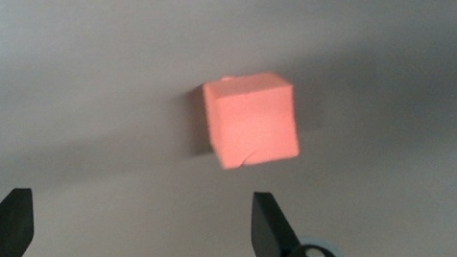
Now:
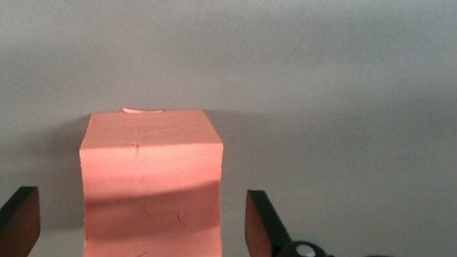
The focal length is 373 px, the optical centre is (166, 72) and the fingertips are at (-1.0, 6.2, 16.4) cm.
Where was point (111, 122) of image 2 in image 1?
[220, 85]
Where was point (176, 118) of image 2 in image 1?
[258, 77]
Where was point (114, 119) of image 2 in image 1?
[220, 83]
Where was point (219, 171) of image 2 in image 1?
[291, 101]
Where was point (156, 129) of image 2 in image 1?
[250, 84]
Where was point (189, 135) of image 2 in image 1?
[271, 84]
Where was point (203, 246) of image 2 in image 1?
[287, 144]
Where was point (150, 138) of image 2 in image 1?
[250, 88]
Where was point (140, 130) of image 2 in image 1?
[241, 86]
